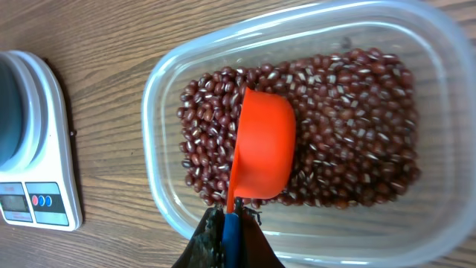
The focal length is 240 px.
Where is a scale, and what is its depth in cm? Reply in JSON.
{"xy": [39, 193], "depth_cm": 29.1}
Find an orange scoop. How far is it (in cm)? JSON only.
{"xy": [266, 129], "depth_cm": 12.5}
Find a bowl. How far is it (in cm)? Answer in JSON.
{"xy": [397, 234], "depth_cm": 16.1}
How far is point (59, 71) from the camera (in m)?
0.292
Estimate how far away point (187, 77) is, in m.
0.154
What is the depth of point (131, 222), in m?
0.260
